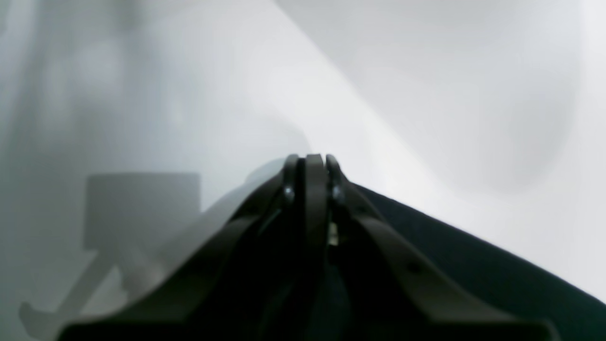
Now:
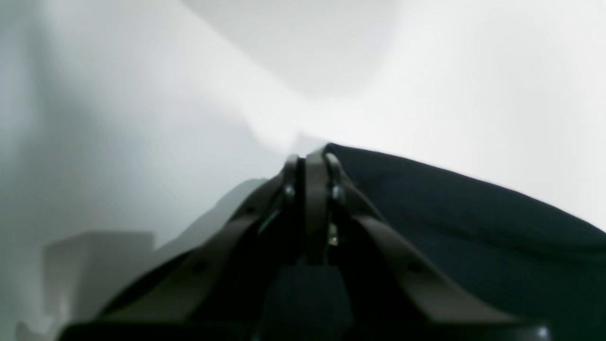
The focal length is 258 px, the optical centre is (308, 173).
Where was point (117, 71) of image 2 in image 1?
[229, 117]
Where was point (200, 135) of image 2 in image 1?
hidden
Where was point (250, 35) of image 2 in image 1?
[391, 86]
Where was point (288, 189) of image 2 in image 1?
on the gripper
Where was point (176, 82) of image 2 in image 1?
[295, 140]
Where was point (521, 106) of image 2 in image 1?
out of view
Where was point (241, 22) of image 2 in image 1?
[382, 68]
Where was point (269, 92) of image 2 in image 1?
[407, 170]
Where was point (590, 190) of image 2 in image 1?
out of view
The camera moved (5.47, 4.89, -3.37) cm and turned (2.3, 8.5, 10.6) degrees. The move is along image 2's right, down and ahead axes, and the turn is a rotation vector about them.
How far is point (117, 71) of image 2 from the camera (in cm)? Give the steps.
Match in image 1: (229, 117)
Lens distortion: small
Without the rotation = (229, 117) rotated by (-2.3, -8.5, -10.6) degrees = (177, 145)
Shift in y = 145 − 71 = 74 px
Pixels from centre = 145 − 173 = -28 px
Depth = (focal length × move down − pixels from centre × move ahead) ÷ shift = (258 × 4.89 − (-28) × (-3.37)) ÷ 74 = (1261.62 − 94.36) ÷ 74 = 1167.26 ÷ 74 = 15.8 cm
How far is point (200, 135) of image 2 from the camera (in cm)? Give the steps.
Match in image 1: hidden, so can't triangulate
Depth ≈ 15.4 cm
